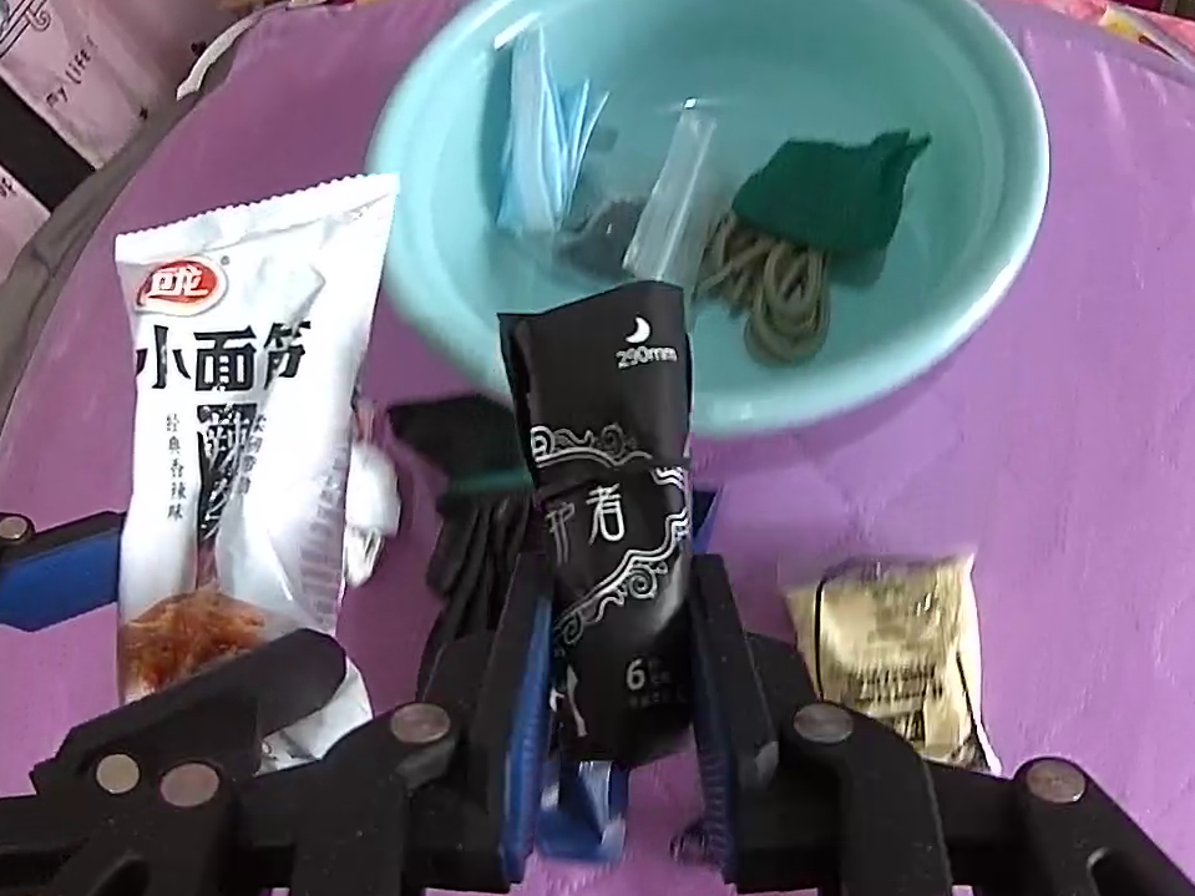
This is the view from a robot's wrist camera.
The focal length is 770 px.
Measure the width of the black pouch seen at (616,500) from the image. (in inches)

About 0.9 in, judging by the image.

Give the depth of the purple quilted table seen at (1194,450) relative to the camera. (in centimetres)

It's roughly 26.2 cm from the lens.

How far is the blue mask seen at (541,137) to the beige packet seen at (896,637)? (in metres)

It comes to 0.260 m.

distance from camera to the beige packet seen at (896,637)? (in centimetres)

Roughly 25.5 cm.

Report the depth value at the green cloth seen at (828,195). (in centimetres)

It's 31.5 cm away.

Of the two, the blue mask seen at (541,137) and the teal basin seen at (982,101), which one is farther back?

The blue mask sits farther back.

